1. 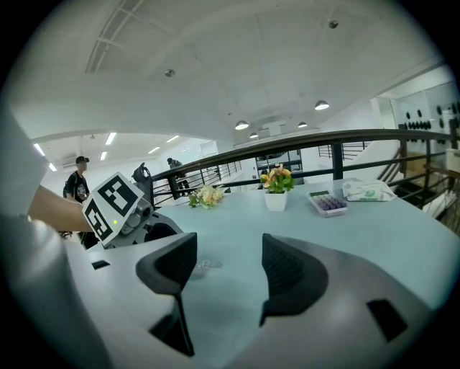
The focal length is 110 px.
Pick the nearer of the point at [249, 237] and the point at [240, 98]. The nearer one is the point at [249, 237].
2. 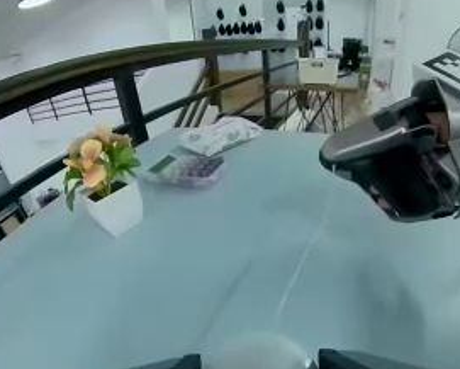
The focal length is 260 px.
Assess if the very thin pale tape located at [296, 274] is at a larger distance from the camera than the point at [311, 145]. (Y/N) N
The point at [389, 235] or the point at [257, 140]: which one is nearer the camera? The point at [389, 235] is in front.
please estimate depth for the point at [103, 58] Somewhere near 2.2 ft.
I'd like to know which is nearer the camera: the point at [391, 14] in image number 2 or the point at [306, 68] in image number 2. The point at [306, 68] in image number 2 is closer.
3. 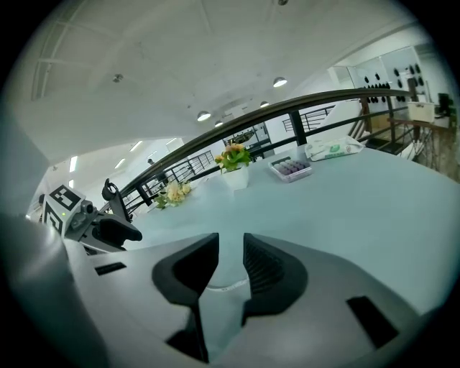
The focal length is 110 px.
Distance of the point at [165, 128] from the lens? The camera is 10.9 ft from the point at [165, 128].
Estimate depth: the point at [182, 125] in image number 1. I'd say 9.6 ft.
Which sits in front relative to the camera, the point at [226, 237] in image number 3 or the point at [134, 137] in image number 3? The point at [226, 237] in image number 3 is closer to the camera.
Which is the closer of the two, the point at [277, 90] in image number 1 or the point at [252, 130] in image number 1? I'd say the point at [277, 90] in image number 1.
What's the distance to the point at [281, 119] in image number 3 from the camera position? 17.7 ft or so.
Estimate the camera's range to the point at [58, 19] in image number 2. The point at [58, 19] in image number 2 sits about 13.0 ft away.
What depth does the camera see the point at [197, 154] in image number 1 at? Roughly 17.5 ft from the viewpoint.
